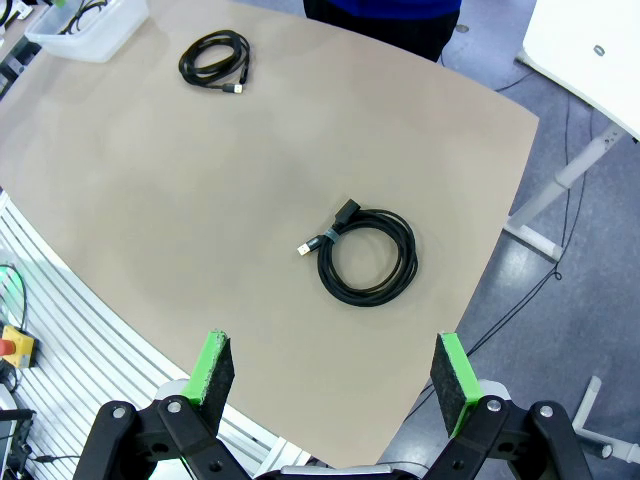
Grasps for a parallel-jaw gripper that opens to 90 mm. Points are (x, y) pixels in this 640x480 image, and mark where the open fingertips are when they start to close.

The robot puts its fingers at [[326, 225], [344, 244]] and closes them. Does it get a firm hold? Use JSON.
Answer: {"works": true}

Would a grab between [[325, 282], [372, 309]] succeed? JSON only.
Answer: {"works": false, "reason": "too_narrow"}

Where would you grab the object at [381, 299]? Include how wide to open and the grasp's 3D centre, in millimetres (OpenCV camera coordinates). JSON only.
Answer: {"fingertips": [[387, 260], [423, 265]], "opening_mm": 46, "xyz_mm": [105, 18, 443]}

